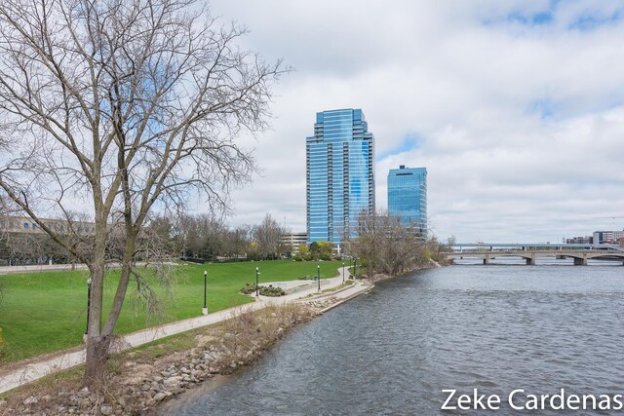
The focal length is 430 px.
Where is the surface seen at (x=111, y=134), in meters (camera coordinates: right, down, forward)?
(-5.37, -1.96, 11.48)

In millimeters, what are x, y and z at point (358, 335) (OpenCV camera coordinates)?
(2546, 7021, 23516)

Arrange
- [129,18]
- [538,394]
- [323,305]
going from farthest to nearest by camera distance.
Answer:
[323,305]
[538,394]
[129,18]

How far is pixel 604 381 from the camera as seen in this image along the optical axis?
15.4 meters

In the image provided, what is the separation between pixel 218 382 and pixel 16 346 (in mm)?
6964

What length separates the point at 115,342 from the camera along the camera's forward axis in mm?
13492

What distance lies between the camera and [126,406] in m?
11.8

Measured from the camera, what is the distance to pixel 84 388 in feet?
37.8

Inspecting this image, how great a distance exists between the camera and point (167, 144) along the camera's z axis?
40.3 ft

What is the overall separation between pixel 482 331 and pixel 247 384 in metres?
15.3

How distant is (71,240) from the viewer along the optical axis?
1200cm

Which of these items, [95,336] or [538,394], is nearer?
[95,336]

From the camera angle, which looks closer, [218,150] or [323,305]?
[218,150]

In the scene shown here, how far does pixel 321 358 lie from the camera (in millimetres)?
18812

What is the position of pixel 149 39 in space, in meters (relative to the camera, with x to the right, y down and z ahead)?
(-4.30, -4.46, 11.32)

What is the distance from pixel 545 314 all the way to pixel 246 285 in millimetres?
24313

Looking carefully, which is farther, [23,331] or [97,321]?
[23,331]

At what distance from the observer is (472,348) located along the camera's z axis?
66.8 feet

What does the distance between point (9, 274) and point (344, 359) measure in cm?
3265

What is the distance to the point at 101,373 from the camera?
1177 centimetres

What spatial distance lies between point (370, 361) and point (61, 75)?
49.6ft

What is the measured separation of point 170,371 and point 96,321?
3.90 metres

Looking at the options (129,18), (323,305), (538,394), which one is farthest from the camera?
(323,305)
